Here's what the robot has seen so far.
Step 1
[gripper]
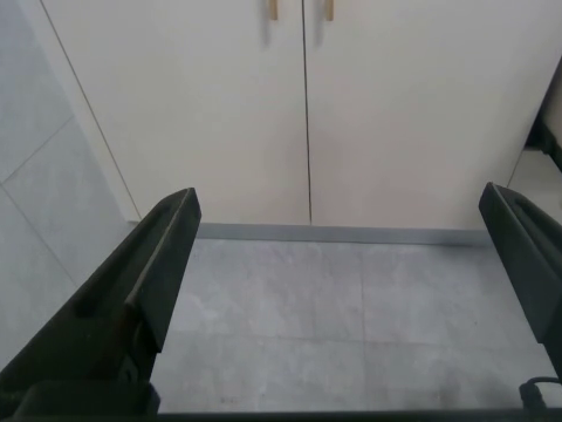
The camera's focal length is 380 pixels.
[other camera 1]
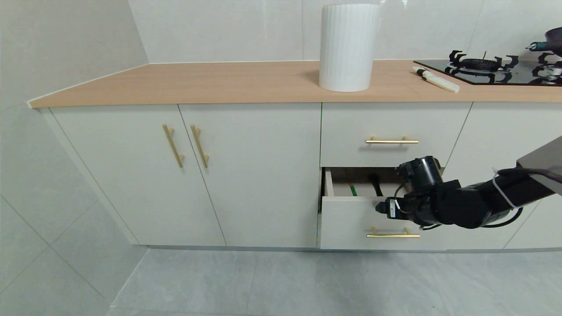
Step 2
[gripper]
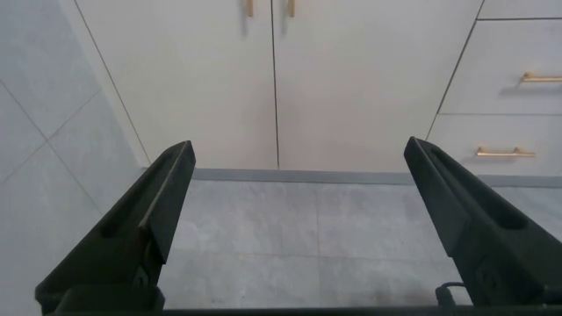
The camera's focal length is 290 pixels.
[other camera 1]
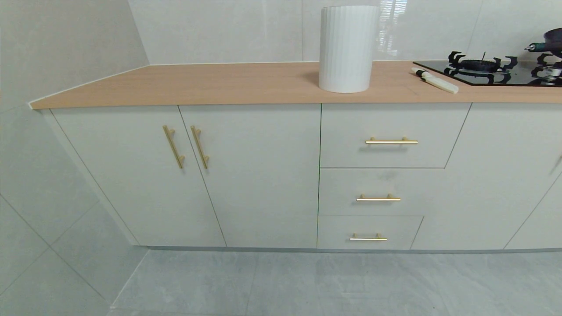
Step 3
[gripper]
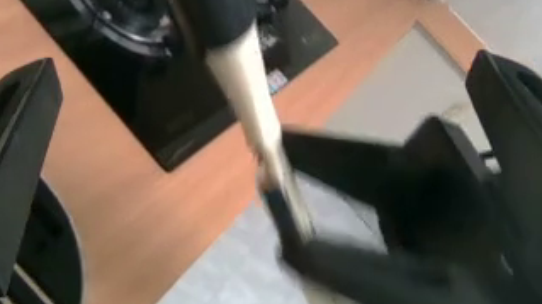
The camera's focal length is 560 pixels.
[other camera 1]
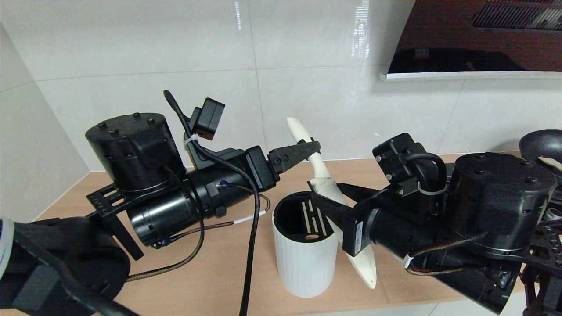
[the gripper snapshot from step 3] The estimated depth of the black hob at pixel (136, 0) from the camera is 67.1 cm.
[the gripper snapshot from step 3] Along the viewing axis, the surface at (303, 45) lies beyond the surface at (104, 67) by 30.7 cm.
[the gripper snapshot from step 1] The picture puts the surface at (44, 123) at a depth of 68.1 cm.
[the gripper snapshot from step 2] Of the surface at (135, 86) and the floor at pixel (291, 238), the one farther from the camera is the floor at pixel (291, 238).
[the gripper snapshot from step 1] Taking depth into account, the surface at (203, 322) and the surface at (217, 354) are 8.9 cm apart.
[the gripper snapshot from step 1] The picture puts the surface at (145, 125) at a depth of 75.6 cm.
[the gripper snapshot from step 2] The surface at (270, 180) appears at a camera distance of 101.8 cm.
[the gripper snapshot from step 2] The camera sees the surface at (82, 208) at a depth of 66.4 cm.
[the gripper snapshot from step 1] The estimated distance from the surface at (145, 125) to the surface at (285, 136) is 27.0 cm.
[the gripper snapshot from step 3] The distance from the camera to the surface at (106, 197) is 52.4 cm.
